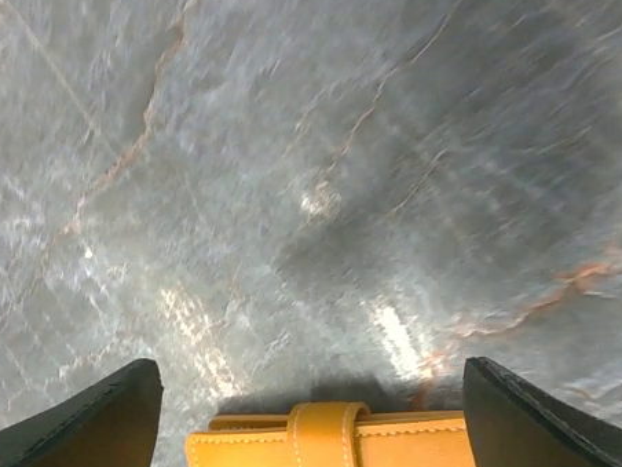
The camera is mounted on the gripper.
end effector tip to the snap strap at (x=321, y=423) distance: 4 centimetres
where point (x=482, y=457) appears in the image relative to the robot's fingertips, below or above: below
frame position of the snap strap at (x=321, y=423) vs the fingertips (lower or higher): lower
